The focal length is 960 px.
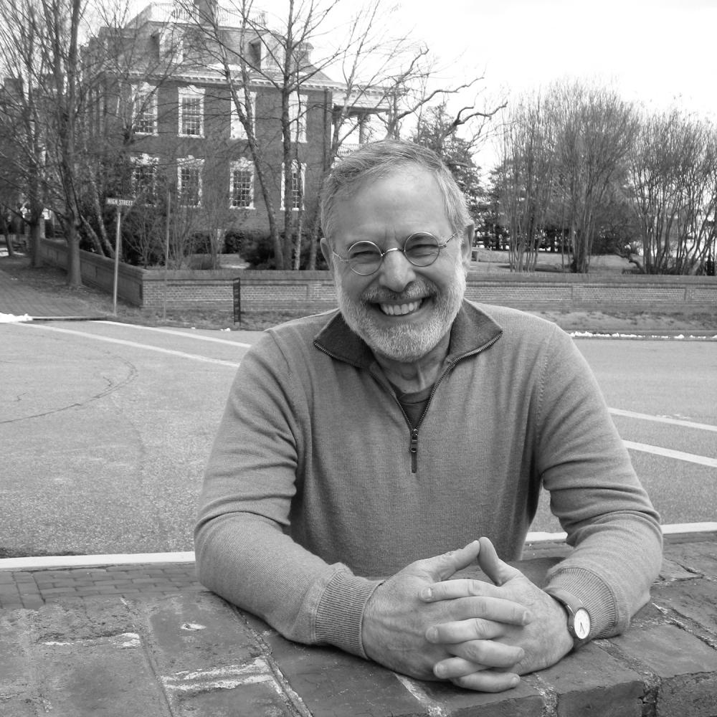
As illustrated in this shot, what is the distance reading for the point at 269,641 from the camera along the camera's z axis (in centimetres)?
176

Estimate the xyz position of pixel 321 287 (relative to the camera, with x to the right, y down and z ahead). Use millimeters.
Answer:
(-1075, -2056, 27938)

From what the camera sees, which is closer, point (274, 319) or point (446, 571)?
point (446, 571)

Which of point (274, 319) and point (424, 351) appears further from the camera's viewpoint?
point (274, 319)

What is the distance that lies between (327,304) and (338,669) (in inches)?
1041

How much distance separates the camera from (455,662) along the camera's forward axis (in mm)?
1560

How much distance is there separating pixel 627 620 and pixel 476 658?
45cm

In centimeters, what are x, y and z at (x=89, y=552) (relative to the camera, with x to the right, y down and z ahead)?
(-151, 109, 537)

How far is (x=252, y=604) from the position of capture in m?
1.90

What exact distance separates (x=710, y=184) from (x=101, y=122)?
21334 millimetres

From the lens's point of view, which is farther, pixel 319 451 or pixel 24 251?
pixel 24 251

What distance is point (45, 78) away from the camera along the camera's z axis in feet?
88.6

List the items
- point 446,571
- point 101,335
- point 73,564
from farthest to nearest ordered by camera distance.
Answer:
point 101,335 > point 73,564 > point 446,571

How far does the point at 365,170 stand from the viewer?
2373 millimetres

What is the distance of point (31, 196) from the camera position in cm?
2922

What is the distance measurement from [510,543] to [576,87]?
1367 inches

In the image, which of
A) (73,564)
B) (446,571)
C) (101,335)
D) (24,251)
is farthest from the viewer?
(24,251)

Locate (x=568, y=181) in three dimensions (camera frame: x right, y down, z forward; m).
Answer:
(7.60, -6.38, 34.66)

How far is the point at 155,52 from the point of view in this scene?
29141 mm

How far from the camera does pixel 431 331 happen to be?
2.42m

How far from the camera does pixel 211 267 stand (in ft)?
106

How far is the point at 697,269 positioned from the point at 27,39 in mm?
24815

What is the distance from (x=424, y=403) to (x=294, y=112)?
39321 mm
